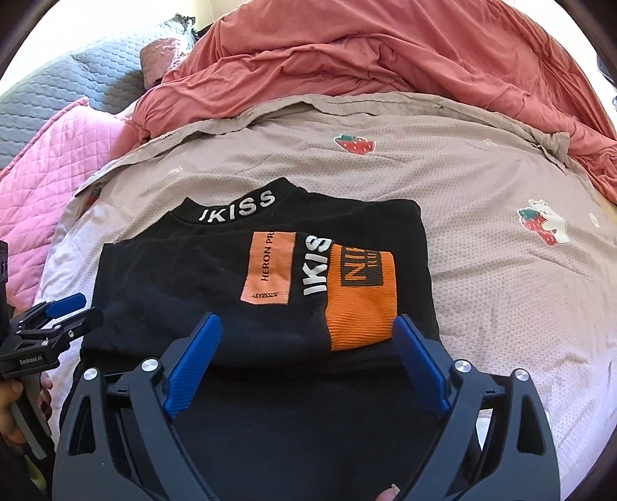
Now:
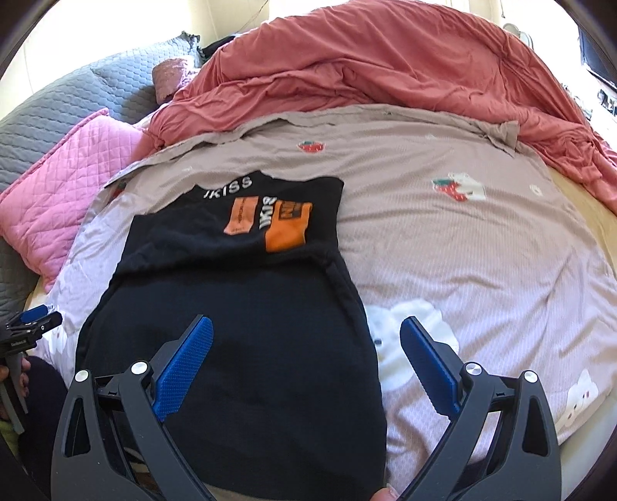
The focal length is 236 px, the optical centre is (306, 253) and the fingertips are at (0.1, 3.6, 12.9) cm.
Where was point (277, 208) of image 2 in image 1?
[335, 262]
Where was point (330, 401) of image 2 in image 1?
out of view
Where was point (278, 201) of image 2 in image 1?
[334, 247]
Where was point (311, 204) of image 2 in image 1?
[392, 255]
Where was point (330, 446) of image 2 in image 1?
out of view
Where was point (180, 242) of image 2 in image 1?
[164, 315]
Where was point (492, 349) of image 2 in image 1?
out of view
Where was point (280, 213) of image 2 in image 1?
[343, 272]
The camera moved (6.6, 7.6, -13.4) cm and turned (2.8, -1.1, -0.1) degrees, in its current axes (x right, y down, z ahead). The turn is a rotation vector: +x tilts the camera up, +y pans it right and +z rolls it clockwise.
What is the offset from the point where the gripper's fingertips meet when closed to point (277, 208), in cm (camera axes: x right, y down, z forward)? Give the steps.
Match in image 1: (335, 262)
Lens distortion: small
Corrected for the turn = (335, 262) rotated by (-2.8, 1.1, 0.1) degrees = (340, 274)
Shift in y = 274 - 208 = 66 px
Pixels from centre = 274 - 253 = 21 px
Depth = (focal length * move down - pixels from centre * move ahead) / shift = (236 * 7.6 - 21 * (-13.4)) / 66 = (1793.6 - (-281.4)) / 66 = 2075 / 66 = 31.4 cm
Right of the camera = (x - centre x) * depth / focal length = (277 - 306) * 31.4 / 236 = -3.9 cm
Down from the camera = (y - centre y) * depth / focal length = (208 - 253) * 31.4 / 236 = -6.0 cm
From the fingertips = (right, down, depth) - fingertips = (-3.9, -6.0, 31.4) - (0.1, 3.6, 12.9) = (-4.0, -9.6, 18.5) cm
Would the fingertips close on that exact spot? no
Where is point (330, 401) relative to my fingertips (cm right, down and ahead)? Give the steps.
Match in image 1: out of view, so can't triangulate
Depth by eye: about 16.1 cm
Right of the camera: about 1.9 cm
Down from the camera: about 11.8 cm
From the fingertips = (right, down, depth) - fingertips = (1.9, 11.8, 16.1) - (0.1, 3.6, 12.9) = (1.8, 8.2, 3.2) cm
Would the fingertips close on that exact spot? no
